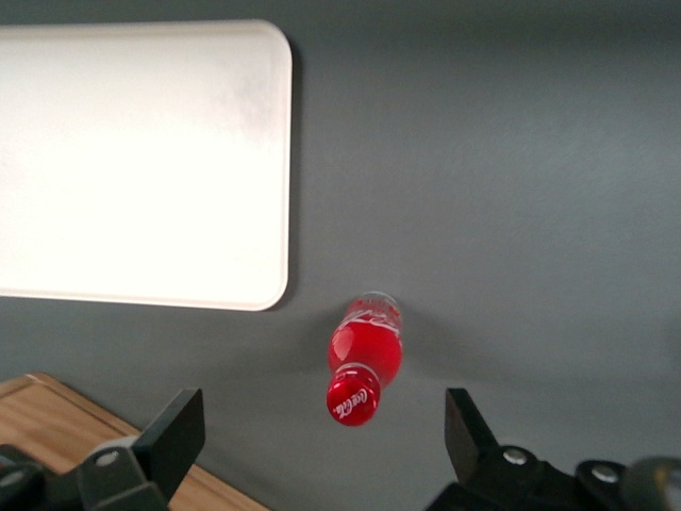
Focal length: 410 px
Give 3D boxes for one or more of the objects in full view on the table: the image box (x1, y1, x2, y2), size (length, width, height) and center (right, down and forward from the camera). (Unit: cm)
1. red Coca-Cola bottle: [327, 292, 402, 426]; [4.7, 4.2, 18.3]; [2.0, 6.1, 30.2] cm

